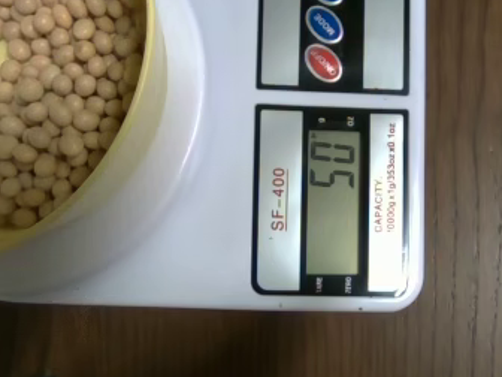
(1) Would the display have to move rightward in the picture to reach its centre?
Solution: No.
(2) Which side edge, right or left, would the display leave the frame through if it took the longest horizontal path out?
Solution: Left.
